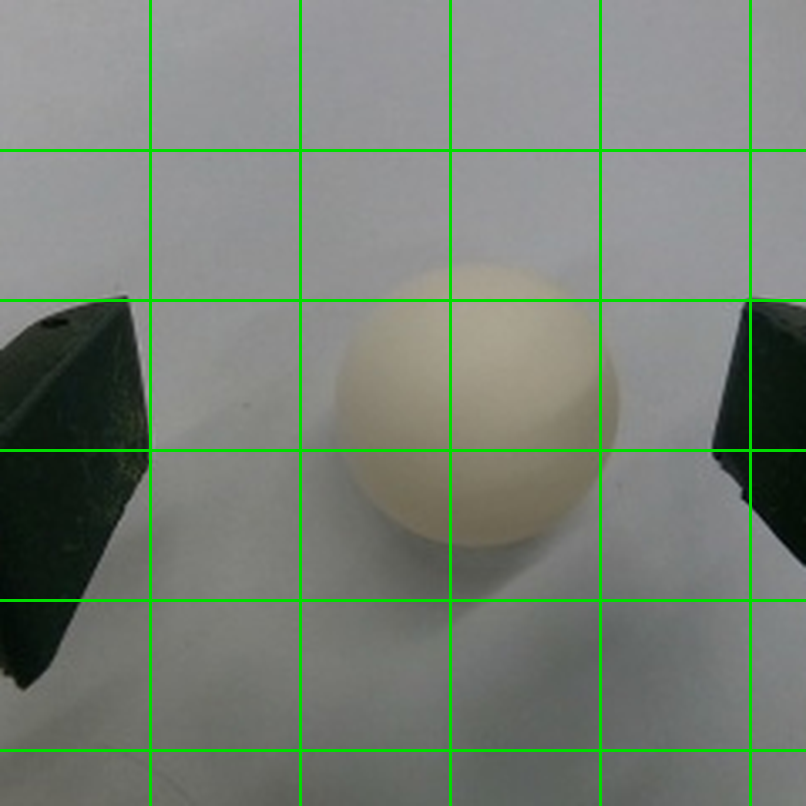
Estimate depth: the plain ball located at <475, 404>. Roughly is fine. 9 centimeters
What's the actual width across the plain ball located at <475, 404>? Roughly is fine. 4 centimeters
